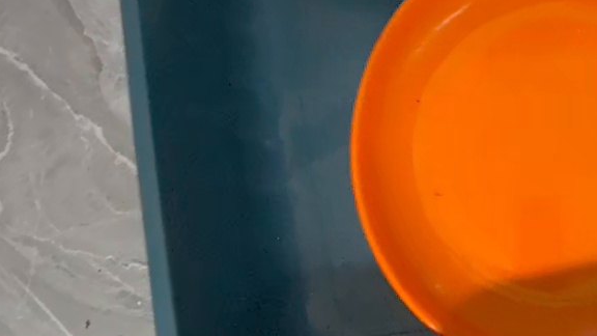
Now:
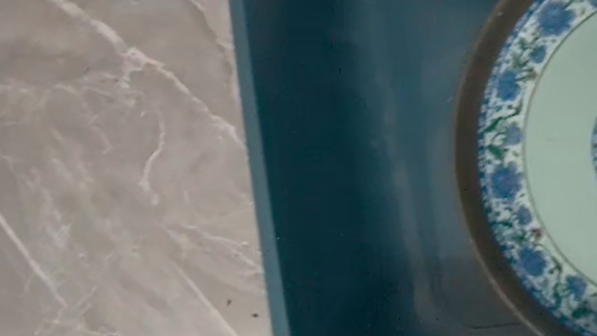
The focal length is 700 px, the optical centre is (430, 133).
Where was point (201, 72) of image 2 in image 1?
[63, 65]
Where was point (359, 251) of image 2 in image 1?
[250, 264]
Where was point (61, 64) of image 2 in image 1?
out of view
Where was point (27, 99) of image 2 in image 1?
out of view
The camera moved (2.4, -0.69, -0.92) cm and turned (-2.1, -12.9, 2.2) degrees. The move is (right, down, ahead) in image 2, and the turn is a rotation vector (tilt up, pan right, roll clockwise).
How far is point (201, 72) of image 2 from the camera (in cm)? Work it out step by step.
Match in image 1: (63, 65)
Lens distortion: small
Without the rotation = (63, 65) rotated by (2.1, 12.9, -2.2) degrees = (242, 56)
Parallax in x = 242 − 201 = 41 px
Pixels from centre = 242 − 430 = -188 px
Depth = (focal length × move right − pixels from centre × move ahead) / parallax = (700 × 2.4 − (-188) × (-0.92)) / 41 = (1680 − 172.96) / 41 = 1507.04 / 41 = 36.8 cm
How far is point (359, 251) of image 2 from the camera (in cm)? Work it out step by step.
Match in image 1: (250, 264)
Lens distortion: small, but non-square pixels can throw off triangulation
Depth by eye ≈ 29.2 cm
